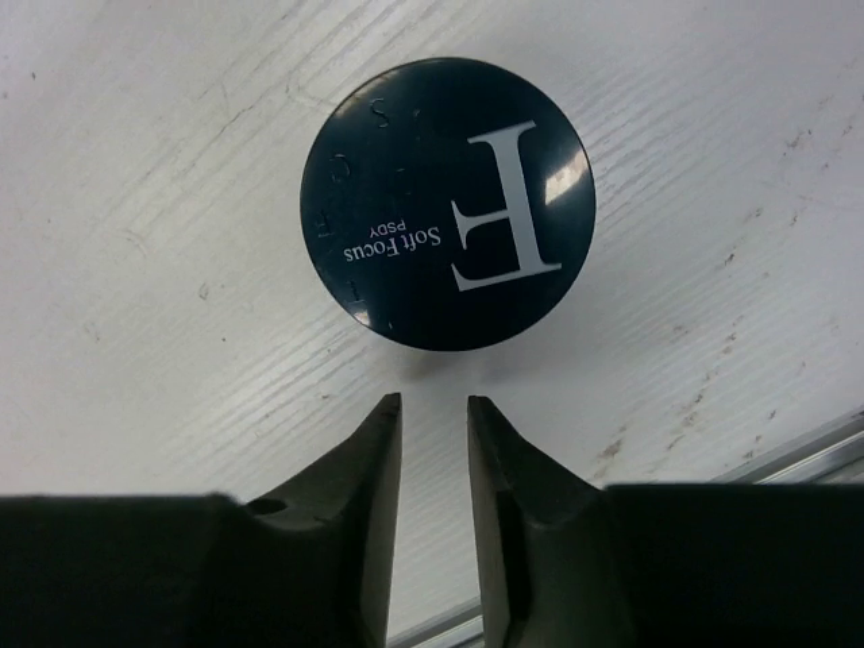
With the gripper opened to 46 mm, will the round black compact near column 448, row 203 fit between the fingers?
no

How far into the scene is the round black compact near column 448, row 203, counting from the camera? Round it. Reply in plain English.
Looking through the camera, the round black compact near column 448, row 203 is about 11 cm away.

